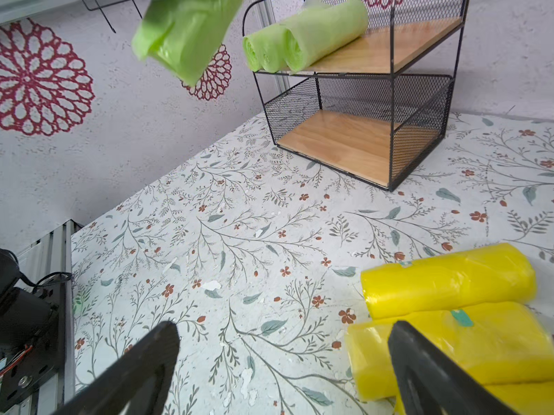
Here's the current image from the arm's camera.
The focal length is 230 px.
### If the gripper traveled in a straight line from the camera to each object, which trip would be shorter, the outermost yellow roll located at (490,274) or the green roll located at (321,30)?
The outermost yellow roll.

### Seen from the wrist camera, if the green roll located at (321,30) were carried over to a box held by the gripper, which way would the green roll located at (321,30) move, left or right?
Left.

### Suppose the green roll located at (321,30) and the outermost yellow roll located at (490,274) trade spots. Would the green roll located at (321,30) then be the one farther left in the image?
No.

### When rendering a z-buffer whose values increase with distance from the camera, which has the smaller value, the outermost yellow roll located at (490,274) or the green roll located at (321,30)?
The outermost yellow roll.

